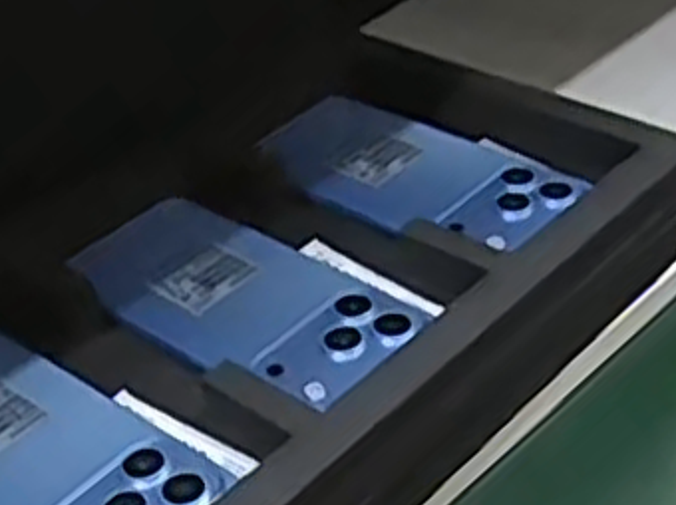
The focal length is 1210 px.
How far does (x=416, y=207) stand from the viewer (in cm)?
53.8

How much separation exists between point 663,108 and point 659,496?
243 millimetres

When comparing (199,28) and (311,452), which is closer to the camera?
(311,452)

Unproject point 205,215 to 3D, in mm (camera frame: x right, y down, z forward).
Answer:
(-59, -16, 535)

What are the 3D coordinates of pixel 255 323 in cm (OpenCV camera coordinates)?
(-3.3, 2.8, 47.6)

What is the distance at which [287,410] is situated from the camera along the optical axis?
1.383ft

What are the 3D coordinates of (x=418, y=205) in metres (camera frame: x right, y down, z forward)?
(0.036, -0.021, 0.539)

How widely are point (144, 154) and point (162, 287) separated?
0.236 ft

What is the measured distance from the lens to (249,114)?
0.575m

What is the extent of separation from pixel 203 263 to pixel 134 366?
61 millimetres

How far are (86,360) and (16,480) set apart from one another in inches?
2.99

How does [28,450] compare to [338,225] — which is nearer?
[28,450]

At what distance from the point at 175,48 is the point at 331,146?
0.286 ft

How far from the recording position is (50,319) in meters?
0.491

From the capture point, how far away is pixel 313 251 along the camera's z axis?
526 millimetres

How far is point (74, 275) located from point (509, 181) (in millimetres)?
195

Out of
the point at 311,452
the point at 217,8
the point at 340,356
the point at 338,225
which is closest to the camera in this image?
the point at 311,452

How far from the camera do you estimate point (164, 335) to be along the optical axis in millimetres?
480

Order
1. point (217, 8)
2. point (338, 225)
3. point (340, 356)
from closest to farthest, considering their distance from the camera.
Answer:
point (340, 356) < point (338, 225) < point (217, 8)

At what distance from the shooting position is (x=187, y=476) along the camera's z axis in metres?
0.409

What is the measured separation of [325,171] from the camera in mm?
561

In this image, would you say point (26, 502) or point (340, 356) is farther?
point (340, 356)

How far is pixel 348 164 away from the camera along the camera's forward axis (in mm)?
566
